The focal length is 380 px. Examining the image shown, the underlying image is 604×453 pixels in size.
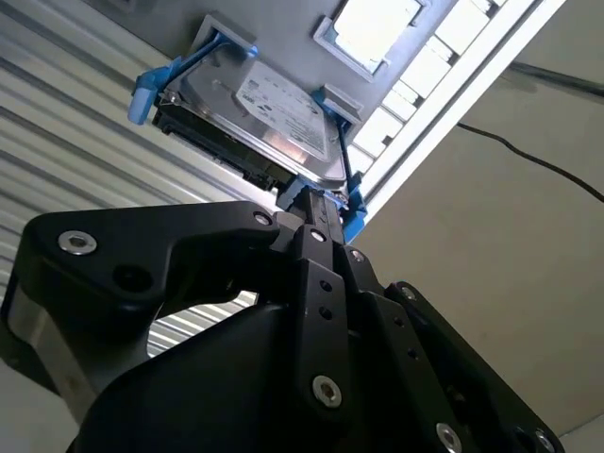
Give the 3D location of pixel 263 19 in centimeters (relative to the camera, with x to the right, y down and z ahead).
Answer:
(-2.7, -15.1, 27.3)

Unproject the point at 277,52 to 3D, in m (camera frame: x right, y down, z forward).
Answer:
(-0.017, -0.131, 0.284)

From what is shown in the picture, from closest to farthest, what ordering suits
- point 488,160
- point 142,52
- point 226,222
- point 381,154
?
point 226,222 → point 142,52 → point 381,154 → point 488,160

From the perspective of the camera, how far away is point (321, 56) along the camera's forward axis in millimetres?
285

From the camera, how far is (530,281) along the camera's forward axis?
157.3cm

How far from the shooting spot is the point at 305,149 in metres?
0.195

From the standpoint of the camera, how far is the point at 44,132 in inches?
12.89

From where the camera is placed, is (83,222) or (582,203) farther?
(582,203)

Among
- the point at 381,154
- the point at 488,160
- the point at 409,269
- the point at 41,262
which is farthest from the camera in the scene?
the point at 409,269

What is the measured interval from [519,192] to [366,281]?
1421 millimetres

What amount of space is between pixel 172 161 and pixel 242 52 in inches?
5.05

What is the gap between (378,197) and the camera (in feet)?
1.186

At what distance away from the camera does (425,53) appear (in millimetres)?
292

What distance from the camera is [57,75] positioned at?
11.88 inches

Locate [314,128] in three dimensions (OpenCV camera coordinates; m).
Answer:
(0.009, -0.059, 0.231)

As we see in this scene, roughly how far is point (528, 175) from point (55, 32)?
138.5 centimetres

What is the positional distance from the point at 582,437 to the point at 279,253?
10.620ft

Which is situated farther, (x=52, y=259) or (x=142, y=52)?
(x=142, y=52)

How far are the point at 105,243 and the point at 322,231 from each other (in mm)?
70

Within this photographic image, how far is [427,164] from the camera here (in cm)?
121.6

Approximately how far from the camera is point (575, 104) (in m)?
1.114

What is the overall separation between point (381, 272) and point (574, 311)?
38.27 inches

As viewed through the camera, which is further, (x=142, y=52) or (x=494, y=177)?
(x=494, y=177)
